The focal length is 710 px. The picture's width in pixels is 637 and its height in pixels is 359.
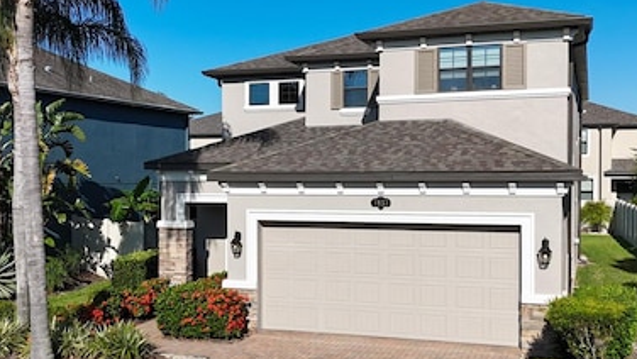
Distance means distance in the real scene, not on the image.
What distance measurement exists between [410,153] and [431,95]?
3284 mm

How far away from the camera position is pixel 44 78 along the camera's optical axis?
24.7 m

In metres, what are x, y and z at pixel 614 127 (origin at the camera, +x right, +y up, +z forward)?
(16.92, 2.92, 41.74)

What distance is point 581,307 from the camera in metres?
10.2

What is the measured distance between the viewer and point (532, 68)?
55.0ft

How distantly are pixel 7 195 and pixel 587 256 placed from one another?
67.4ft

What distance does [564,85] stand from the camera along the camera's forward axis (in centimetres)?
1640

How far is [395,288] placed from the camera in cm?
1371

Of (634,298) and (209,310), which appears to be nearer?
(634,298)

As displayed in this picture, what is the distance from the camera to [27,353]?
38.2 ft

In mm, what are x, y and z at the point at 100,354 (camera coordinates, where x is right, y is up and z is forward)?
(-3617, -2910, 11584)

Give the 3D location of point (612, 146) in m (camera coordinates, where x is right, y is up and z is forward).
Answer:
(17.23, 1.90, 42.65)

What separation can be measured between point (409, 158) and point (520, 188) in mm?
2339

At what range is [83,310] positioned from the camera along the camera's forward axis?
15.1 metres

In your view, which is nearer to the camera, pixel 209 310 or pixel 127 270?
pixel 209 310

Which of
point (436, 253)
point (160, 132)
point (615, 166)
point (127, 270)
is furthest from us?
point (615, 166)

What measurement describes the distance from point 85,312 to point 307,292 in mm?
4869

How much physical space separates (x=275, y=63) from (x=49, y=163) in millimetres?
7935

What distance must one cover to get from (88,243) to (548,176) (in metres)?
16.0

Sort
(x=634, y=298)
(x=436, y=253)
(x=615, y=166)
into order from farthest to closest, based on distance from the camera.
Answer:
(x=615, y=166) > (x=436, y=253) > (x=634, y=298)

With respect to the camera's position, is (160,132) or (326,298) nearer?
(326,298)

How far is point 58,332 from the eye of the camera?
12449mm

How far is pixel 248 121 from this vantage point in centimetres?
2362
